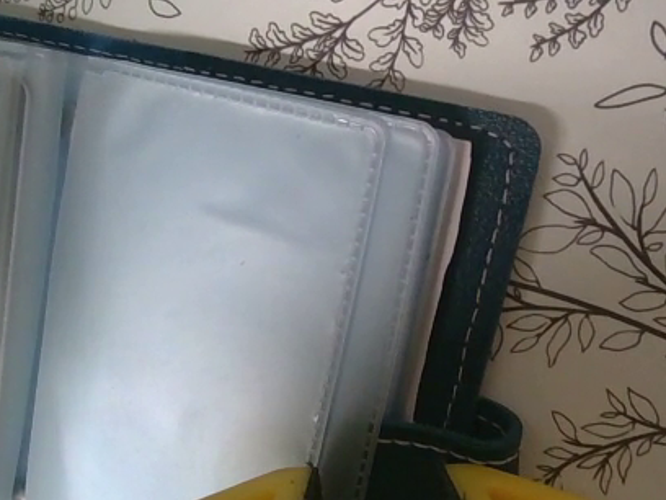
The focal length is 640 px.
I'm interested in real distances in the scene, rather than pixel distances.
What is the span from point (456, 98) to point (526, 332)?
0.036m

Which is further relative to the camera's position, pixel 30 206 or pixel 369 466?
pixel 30 206

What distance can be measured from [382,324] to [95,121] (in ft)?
0.190

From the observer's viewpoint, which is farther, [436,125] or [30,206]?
[30,206]

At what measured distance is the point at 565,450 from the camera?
93 mm

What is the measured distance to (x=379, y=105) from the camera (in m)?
0.096

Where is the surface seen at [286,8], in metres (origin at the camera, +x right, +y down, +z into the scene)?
(-0.007, -0.039, 0.103)

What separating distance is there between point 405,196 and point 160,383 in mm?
50

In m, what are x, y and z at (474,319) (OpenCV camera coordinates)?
(0.021, 0.010, 0.092)

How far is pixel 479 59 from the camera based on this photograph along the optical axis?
93mm

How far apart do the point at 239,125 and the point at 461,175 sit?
0.110 ft

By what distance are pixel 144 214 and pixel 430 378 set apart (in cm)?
5.1

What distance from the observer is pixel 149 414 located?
4.14 inches

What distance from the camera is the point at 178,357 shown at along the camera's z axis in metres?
0.102

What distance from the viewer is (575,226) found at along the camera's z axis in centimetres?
9.0

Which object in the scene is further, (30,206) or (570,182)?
(30,206)

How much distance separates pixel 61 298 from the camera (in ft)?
0.364

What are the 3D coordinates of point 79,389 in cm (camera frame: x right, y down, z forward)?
(-4.3, 2.4, 11.1)

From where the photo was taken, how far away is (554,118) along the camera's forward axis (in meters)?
0.090

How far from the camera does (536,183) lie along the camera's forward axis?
91 mm

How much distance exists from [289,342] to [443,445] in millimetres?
27
